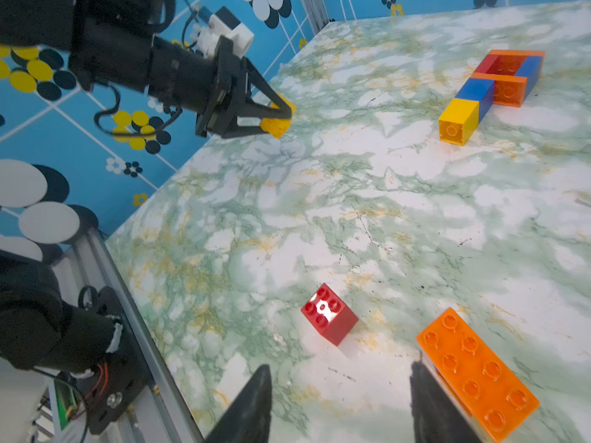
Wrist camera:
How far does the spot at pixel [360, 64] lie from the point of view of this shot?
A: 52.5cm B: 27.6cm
A
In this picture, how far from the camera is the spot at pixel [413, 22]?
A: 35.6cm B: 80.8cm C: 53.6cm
C
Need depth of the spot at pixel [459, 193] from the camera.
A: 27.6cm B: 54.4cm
A
